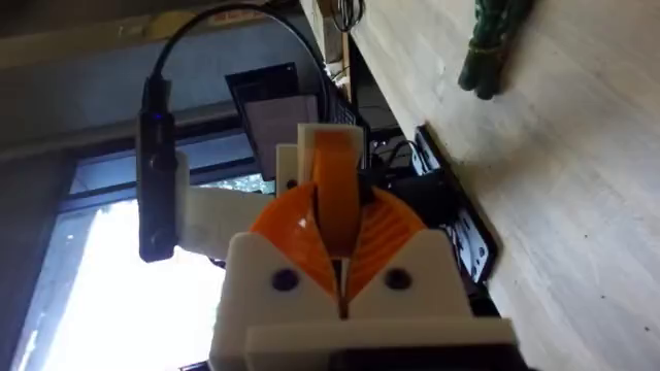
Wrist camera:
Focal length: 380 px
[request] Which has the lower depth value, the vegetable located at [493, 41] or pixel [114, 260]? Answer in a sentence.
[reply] Of the two, the vegetable located at [493, 41] and pixel [114, 260], the one nearest the camera is the vegetable located at [493, 41].
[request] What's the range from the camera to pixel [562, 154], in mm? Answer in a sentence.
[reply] The camera sees pixel [562, 154] at a depth of 263mm.
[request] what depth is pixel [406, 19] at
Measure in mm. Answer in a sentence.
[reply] The estimated depth of pixel [406, 19] from the camera is 496mm.
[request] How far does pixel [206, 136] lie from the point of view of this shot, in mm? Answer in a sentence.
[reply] Pixel [206, 136] has a depth from the camera of 3298mm.
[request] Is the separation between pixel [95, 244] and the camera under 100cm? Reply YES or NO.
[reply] NO.
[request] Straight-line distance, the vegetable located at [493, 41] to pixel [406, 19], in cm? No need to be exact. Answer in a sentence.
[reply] The estimated distance from pixel [406, 19] to the vegetable located at [493, 41] is 24cm.
